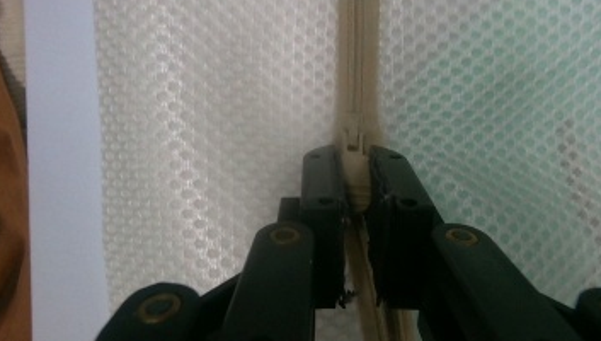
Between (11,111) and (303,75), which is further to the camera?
(11,111)

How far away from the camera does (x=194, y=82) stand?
0.12m

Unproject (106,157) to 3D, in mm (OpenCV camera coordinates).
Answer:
(-61, -4, 119)

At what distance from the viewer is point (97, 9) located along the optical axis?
115 millimetres

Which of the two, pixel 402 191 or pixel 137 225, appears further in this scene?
pixel 137 225

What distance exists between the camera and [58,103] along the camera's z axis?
0.12 m

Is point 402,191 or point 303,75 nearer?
point 402,191

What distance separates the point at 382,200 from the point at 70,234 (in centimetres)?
10.1

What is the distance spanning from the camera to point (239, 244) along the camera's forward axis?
4.45 inches

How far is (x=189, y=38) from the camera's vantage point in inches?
4.56

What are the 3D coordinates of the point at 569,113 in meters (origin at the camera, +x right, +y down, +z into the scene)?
(0.086, -0.018, 0.114)

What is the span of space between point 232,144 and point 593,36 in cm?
11.8

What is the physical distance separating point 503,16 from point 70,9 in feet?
0.45

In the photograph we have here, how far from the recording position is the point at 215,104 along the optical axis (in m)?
0.12

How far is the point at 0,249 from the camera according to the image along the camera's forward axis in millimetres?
196

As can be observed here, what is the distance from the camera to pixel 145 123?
0.12 meters

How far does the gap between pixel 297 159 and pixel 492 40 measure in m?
0.07

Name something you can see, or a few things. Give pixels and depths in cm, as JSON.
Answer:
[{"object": "zipper", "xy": [360, 41], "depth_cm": 9.6}]
